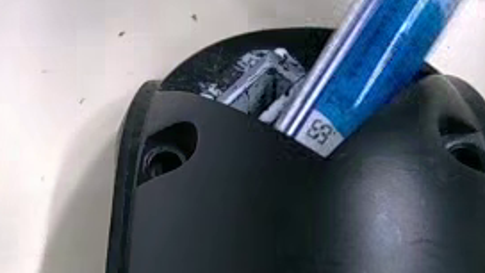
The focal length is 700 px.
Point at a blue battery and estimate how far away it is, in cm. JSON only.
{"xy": [373, 57], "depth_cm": 10.5}
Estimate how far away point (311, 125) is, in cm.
9.8
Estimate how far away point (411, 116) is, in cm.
10.0
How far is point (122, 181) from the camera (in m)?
0.101
